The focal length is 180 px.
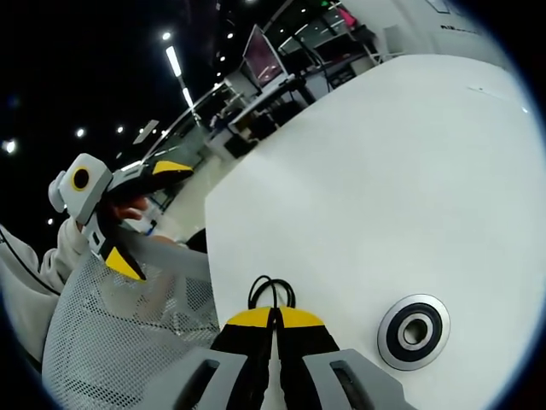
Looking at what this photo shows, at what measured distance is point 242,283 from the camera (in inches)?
7.14

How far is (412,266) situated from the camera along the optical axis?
0.09m

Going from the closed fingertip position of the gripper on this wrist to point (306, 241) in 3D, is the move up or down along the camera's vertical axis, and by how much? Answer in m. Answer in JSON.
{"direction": "up", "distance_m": 0.039}

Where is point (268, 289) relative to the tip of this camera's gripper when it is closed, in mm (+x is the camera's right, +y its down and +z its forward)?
(-10, 4, 32)

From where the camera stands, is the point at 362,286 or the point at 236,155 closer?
the point at 362,286

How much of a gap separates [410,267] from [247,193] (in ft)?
0.90

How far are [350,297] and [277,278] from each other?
0.07 metres

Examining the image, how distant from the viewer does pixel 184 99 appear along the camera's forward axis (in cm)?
362.4

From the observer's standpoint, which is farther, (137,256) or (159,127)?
(159,127)

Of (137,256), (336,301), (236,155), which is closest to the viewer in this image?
(336,301)

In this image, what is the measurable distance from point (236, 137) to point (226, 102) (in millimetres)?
856

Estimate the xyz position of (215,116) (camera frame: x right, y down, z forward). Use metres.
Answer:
(-1.257, -2.120, 3.211)

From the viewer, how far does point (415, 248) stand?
0.320 ft

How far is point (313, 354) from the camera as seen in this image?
0.170 ft

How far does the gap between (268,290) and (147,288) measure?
0.541 feet

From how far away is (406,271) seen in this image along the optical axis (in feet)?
0.30

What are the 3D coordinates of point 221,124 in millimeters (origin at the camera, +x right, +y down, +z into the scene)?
(-1148, -1985, 3351)

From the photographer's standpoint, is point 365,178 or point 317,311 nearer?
point 317,311

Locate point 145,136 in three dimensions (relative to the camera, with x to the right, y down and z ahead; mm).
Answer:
(-3413, -2139, 3472)

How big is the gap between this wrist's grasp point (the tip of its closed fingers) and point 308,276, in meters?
0.03

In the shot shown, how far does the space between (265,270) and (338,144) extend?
0.663ft

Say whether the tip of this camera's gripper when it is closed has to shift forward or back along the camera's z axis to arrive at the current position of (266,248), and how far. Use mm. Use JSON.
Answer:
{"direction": "forward", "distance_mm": 68}

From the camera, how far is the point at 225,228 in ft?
0.94

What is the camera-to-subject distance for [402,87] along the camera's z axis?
0.795 feet

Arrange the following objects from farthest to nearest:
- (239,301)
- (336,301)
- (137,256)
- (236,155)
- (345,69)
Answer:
(236,155)
(345,69)
(137,256)
(239,301)
(336,301)

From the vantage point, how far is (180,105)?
3714 millimetres

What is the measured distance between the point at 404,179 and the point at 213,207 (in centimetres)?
35.8
